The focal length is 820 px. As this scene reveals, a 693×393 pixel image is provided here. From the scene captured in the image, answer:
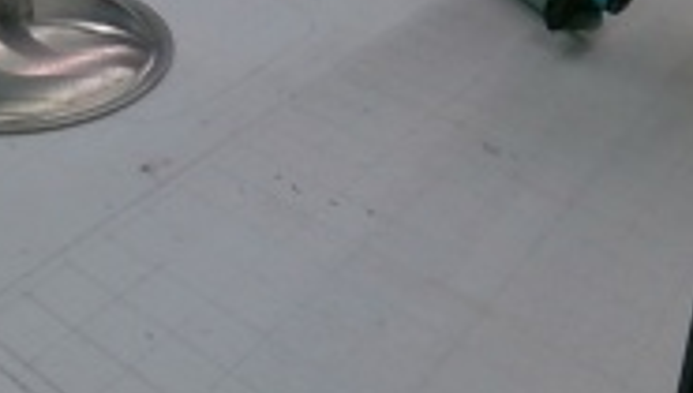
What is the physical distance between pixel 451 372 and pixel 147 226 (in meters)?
0.118

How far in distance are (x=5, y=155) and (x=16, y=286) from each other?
0.076 m

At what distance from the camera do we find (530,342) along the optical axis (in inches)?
10.95

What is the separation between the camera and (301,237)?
0.986 ft

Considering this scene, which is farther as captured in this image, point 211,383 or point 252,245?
point 252,245

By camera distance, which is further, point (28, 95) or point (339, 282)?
point (28, 95)

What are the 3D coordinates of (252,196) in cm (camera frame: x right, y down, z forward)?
(-3.7, 0.0, 31.4)

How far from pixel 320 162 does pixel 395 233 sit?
0.161ft

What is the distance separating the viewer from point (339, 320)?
0.271 meters

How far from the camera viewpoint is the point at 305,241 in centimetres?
30.0

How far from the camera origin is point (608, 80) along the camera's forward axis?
0.432 m

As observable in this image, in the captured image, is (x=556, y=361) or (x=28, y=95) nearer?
(x=556, y=361)

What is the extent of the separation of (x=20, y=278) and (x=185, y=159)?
9.1cm

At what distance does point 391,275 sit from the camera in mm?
293

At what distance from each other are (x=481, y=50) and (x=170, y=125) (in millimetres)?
176

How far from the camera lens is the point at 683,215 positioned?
13.82 inches

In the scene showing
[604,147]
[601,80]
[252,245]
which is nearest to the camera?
[252,245]

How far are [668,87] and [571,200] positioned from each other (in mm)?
124

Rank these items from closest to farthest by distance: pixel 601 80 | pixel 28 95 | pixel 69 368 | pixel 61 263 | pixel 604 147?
pixel 69 368 → pixel 61 263 → pixel 28 95 → pixel 604 147 → pixel 601 80

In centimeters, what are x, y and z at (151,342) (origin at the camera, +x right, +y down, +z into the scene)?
(-6.1, 4.6, 24.8)

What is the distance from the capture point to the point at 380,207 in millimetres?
322

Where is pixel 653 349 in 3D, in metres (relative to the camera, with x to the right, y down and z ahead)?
(0.099, 0.051, 0.285)

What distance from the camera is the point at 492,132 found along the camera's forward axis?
0.378 meters
